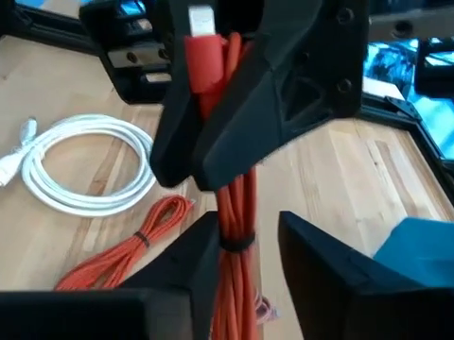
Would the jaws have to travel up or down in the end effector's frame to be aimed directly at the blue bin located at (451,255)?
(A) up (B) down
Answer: (B) down
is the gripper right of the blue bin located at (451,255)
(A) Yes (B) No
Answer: (B) No
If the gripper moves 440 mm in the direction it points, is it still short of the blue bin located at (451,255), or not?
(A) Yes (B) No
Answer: (B) No
